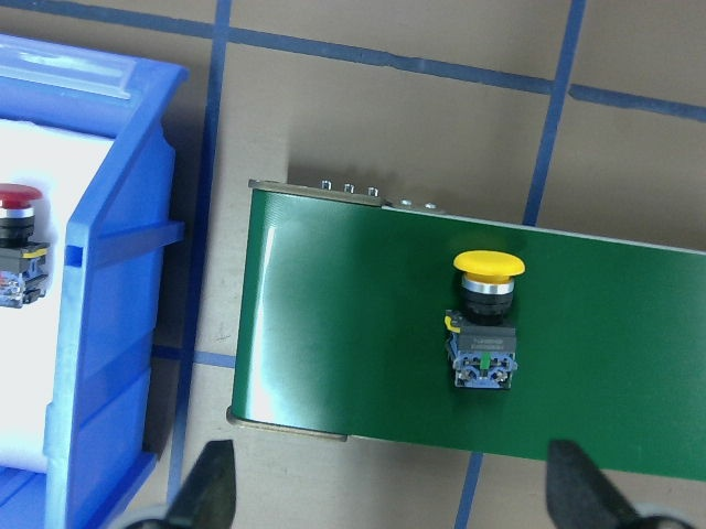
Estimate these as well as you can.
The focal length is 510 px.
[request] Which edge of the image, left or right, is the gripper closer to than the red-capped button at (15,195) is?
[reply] Right.
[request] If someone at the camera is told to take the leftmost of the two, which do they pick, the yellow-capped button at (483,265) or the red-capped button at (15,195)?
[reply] The red-capped button.
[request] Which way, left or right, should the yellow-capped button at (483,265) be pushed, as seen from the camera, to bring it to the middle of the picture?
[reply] Left.
